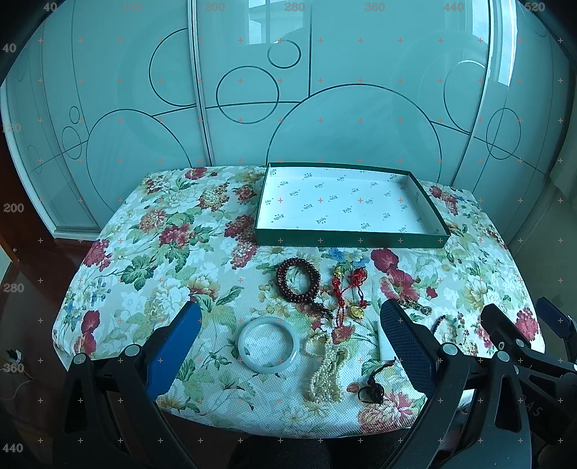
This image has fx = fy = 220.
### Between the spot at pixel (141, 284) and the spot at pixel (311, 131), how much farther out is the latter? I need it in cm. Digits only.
20.1

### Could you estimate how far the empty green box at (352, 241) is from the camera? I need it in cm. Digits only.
32.5

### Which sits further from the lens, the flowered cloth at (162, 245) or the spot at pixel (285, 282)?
flowered cloth at (162, 245)

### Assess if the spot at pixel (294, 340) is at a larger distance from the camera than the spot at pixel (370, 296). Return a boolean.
False

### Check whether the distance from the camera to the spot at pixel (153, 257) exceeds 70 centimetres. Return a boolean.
False

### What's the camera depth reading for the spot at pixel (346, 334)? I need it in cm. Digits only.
24.3

